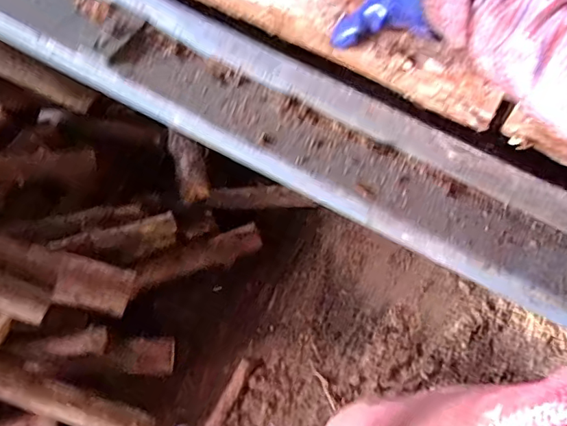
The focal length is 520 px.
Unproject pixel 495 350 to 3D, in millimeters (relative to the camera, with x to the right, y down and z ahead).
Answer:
(594, 384, 1423)

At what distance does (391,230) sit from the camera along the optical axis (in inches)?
22.56

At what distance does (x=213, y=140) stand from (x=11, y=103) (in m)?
1.287

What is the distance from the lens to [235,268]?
4.719ft

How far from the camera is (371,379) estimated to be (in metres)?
1.356

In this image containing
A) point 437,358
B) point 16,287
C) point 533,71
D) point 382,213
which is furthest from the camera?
point 437,358

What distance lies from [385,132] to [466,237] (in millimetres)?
152

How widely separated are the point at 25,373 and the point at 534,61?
1.221m

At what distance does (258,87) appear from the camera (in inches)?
24.81

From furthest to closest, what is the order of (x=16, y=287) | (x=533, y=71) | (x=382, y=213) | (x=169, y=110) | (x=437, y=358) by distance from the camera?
(x=437, y=358)
(x=16, y=287)
(x=169, y=110)
(x=382, y=213)
(x=533, y=71)

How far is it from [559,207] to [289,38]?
0.367 m

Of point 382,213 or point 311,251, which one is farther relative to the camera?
point 311,251

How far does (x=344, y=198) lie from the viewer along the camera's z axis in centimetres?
57.4

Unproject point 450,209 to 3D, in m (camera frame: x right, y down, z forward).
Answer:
(0.186, -0.004, 0.564)

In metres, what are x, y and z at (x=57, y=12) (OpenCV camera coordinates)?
(-0.283, -0.253, 0.675)

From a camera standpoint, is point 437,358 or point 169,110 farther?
point 437,358

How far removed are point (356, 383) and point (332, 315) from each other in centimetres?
19.0

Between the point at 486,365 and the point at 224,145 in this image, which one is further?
the point at 486,365

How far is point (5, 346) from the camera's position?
123.1 centimetres

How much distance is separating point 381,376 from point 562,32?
1126 mm

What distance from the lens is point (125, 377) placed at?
1363mm

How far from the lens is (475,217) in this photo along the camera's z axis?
0.560m

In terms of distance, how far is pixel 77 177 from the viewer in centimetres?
154.6
